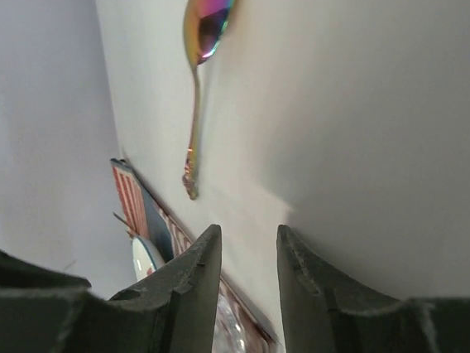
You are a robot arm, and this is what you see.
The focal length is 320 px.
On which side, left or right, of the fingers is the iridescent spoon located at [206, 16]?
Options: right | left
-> left
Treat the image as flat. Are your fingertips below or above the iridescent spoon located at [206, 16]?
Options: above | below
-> below
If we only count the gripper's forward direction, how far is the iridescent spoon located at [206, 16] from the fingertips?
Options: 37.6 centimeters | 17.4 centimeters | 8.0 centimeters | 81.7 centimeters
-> 8.0 centimeters
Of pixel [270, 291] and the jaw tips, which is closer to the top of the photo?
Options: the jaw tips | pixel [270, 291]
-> the jaw tips
